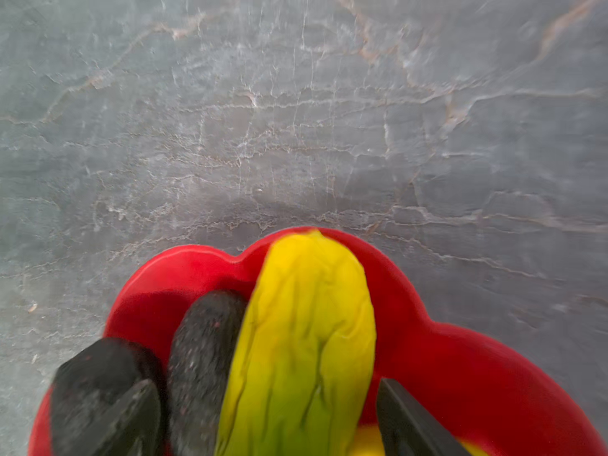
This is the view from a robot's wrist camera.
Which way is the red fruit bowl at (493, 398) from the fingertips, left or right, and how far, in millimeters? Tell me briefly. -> Just about 83 mm to the right.
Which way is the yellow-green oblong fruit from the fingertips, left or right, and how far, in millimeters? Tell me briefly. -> Just about 12 mm to the right.
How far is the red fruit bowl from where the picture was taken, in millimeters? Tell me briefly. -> It's about 101 mm away.
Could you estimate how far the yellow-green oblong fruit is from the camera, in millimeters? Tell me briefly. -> Close to 96 mm.
